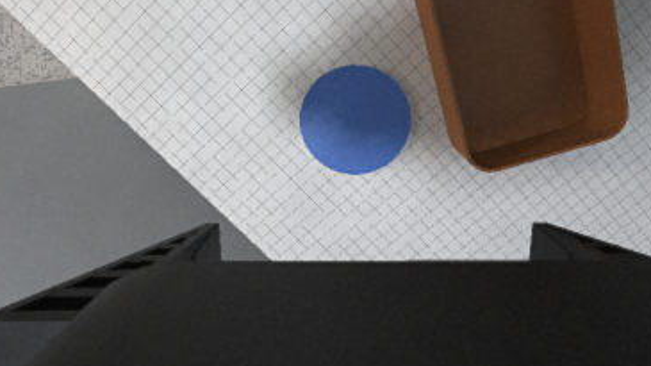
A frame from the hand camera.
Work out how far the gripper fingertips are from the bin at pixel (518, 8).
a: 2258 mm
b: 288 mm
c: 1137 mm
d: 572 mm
b: 288 mm
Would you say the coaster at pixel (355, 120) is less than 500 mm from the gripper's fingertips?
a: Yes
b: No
a: Yes
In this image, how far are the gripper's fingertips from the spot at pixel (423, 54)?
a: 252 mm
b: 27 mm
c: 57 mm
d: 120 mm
a: 252 mm
